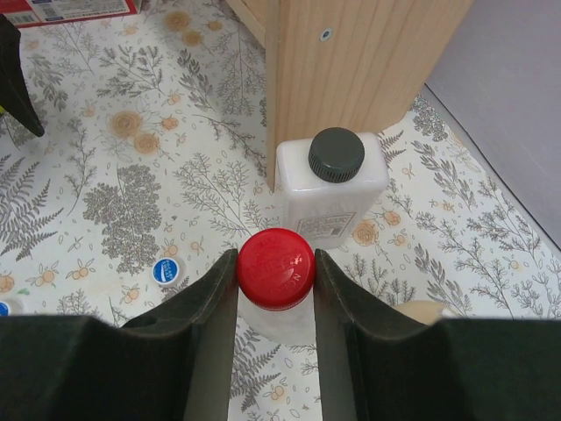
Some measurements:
If the arm must stay on the far side of the red cap at (275, 259) from the blue-white cap at (166, 267), which side of the red cap at (275, 259) should it be on, left or right?
Options: right | left
Answer: right
Counting pixel rows from the top of the image, which of the blue-white cap at (166, 267) or the bottle at (331, 174) has the higher row index?
Options: the bottle | the blue-white cap
Answer: the blue-white cap
Relative to the blue-white cap at (166, 267), does the red cap at (275, 259) belong to the foreground or the background of the shot?
Options: the foreground | the background
Answer: the foreground
Is a leftward sweep from the image centre the one that risks meeting the blue-white cap at (166, 267)?
Options: yes | no
Answer: yes
To drag a selection box from the center of the red cap at (275, 259) to the center of the bottle at (331, 174) in top-origin pixel coordinates, would the y displacement be negative or positive?
Options: positive | negative
Answer: negative
